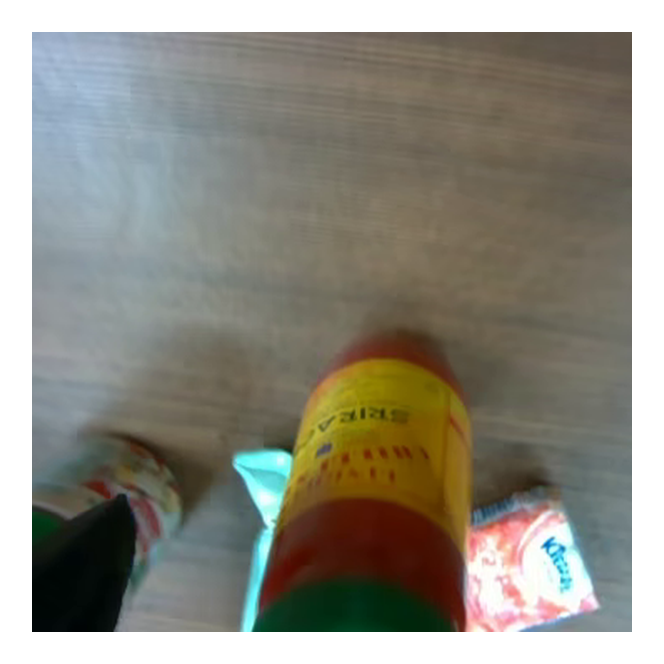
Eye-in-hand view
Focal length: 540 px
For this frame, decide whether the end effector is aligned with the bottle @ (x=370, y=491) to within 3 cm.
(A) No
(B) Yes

(B) Yes

